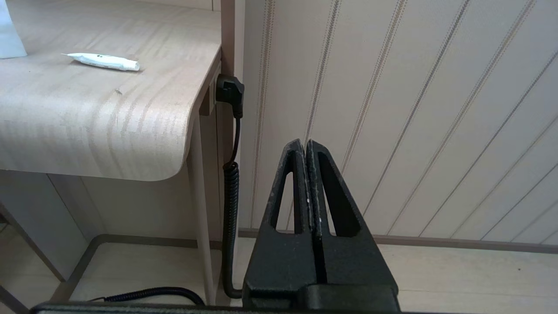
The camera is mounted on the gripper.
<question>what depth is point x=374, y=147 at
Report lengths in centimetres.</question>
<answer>69.9 centimetres.</answer>
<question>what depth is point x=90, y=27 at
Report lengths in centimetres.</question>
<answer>39.6 centimetres.</answer>
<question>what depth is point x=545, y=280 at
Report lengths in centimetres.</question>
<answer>89.7 centimetres.</answer>
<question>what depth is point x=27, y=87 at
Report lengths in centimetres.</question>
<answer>26.2 centimetres.</answer>
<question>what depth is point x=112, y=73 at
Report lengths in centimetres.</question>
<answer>29.6 centimetres.</answer>
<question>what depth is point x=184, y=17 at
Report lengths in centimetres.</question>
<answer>44.9 centimetres.</answer>
